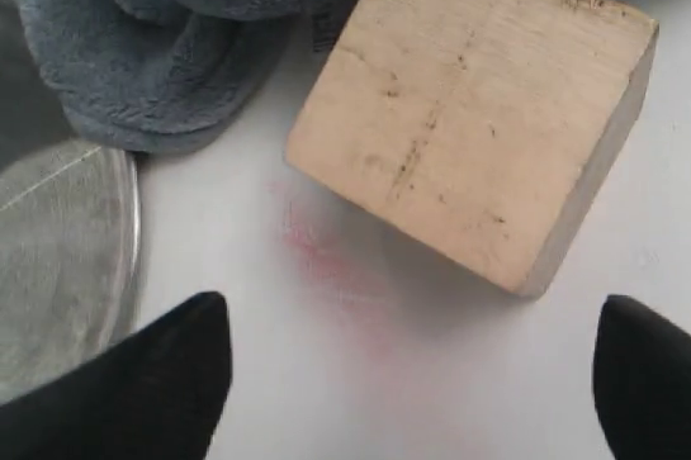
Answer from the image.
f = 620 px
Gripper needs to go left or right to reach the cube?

My answer: right.

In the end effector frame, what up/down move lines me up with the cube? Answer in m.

Jog 0.034 metres up.

